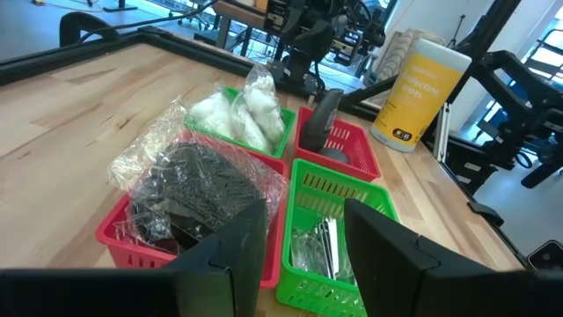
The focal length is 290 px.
- Figure out the distance from the fingertips to the red basket at (347, 139). In centimeters, please. Reply in plain English.
- From the end effector fingertips to the red basket at (347, 139) it is 38.5 cm.
